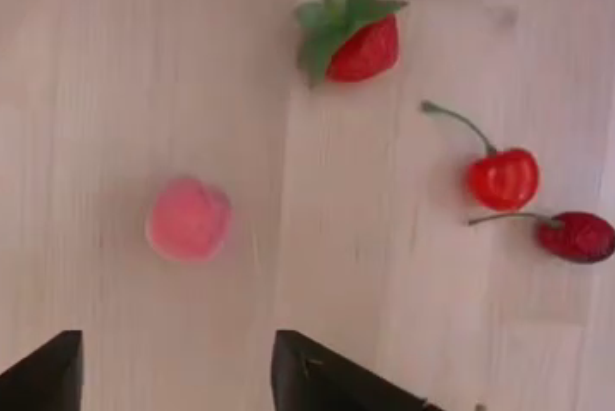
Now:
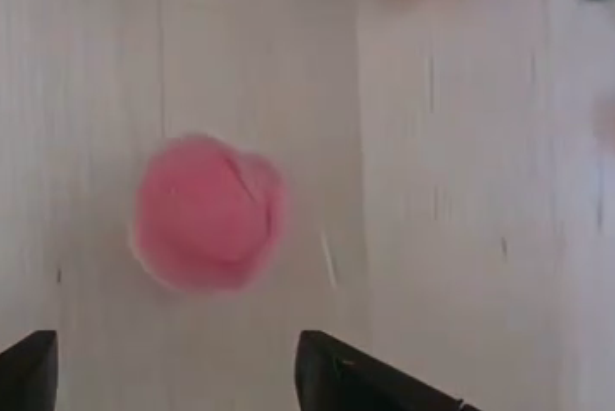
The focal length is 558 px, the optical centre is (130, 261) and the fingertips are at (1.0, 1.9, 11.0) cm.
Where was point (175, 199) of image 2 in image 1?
[172, 211]
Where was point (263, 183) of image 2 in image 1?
[219, 207]
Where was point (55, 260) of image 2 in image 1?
[100, 236]
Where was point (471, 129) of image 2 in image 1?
[346, 182]
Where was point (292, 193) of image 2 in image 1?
[236, 210]
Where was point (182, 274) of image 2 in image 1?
[172, 250]
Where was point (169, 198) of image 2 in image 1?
[169, 210]
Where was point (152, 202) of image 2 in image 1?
[159, 210]
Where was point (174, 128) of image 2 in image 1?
[174, 164]
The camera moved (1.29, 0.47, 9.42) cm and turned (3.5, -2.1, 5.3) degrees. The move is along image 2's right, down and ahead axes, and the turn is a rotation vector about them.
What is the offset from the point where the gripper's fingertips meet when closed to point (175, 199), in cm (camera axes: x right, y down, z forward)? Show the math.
In image 1: (172, 211)
Lens distortion: small
Without the rotation = (172, 211) rotated by (-3.5, 2.1, -5.3) degrees = (189, 240)
Shift in y = 240 − 199 = 41 px
Pixels from centre = 240 − 261 = -21 px
Depth = (focal length × move down − pixels from centre × move ahead) ÷ shift = (558 × 0.47 − (-21) × 9.42) ÷ 41 = (262.26 − (-197.82)) ÷ 41 = 460.08 ÷ 41 = 11.2 cm
Right of the camera = (x − centre x) × depth ÷ focal length = (175 − 130) × 11.2 ÷ 558 = 0.9 cm
Down from the camera = (y − centre y) × depth ÷ focal length = (199 − 261) × 11.2 ÷ 558 = -1.2 cm
From the fingertips = (right, down, depth) − fingertips = (0.9, -1.2, 11.2) − (1.0, 1.9, 11.0) = (-0.1, -3.1, 0.2) cm
If I closed now, would that point be between the fingertips? no
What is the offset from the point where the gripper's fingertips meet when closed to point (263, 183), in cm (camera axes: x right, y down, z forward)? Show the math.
In image 1: (219, 207)
Lens distortion: small
Without the rotation = (219, 207) rotated by (-3.5, 2.1, -5.3) degrees = (236, 232)
Shift in y = 232 − 183 = 49 px
Pixels from centre = 232 − 261 = -29 px
Depth = (focal length × move down − pixels from centre × move ahead) ÷ shift = (558 × 0.47 − (-29) × 9.42) ÷ 49 = (262.26 − (-273.18)) ÷ 49 = 535.44 ÷ 49 = 10.9 cm
Right of the camera = (x − centre x) × depth ÷ focal length = (263 − 130) × 10.9 ÷ 558 = 2.6 cm
Down from the camera = (y − centre y) × depth ÷ focal length = (183 − 261) × 10.9 ÷ 558 = -1.5 cm
From the fingertips = (right, down, depth) − fingertips = (2.6, -1.5, 10.9) − (1.0, 1.9, 11.0) = (1.6, -3.4, -0.1) cm
If I closed now, would that point be between the fingertips? no
